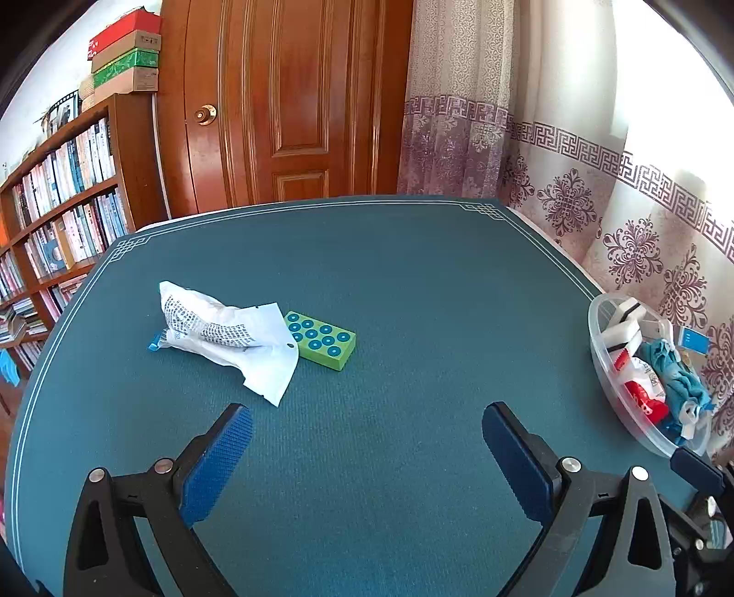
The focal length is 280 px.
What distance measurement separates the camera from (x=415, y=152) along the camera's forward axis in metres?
0.598

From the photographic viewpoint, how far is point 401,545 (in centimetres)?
12.2

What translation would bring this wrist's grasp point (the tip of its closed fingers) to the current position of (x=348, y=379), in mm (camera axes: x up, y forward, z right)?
(-6, 72, -15)

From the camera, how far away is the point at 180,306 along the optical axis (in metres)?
0.177

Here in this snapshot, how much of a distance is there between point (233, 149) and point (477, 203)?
76.6cm

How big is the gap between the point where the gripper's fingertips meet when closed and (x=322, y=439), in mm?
61

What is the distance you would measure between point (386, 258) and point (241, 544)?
11.90 inches

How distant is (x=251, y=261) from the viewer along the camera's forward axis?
30.5 cm

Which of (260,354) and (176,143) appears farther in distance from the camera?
(176,143)

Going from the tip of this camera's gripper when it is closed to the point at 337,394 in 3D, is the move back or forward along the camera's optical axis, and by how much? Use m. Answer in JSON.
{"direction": "forward", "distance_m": 0.062}

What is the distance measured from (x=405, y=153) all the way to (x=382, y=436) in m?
0.770

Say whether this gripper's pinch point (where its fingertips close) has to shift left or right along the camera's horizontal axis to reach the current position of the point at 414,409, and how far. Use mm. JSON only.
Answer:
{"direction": "right", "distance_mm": 31}

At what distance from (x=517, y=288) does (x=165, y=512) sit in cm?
34.9

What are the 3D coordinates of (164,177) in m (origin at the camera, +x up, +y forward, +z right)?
(0.512, 0.702, -0.724)

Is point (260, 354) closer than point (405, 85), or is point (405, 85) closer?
point (260, 354)

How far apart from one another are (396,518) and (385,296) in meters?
0.193

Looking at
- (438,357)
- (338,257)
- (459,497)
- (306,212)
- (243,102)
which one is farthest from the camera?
(243,102)

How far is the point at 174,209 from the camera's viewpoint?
79.7 cm

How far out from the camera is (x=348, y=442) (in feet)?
0.550

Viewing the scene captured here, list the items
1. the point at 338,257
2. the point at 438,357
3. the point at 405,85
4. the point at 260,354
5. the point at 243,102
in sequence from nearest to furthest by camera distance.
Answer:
the point at 260,354
the point at 438,357
the point at 338,257
the point at 243,102
the point at 405,85

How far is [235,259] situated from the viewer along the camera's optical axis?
0.308m

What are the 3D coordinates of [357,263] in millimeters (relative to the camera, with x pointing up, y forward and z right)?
(66, 309, -14)

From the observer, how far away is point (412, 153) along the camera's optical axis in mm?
610

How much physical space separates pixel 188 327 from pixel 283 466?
0.389 feet

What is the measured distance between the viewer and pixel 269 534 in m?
0.120

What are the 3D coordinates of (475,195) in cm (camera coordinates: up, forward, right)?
(26.9, 52.6, 22.3)

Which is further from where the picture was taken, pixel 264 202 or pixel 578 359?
pixel 264 202
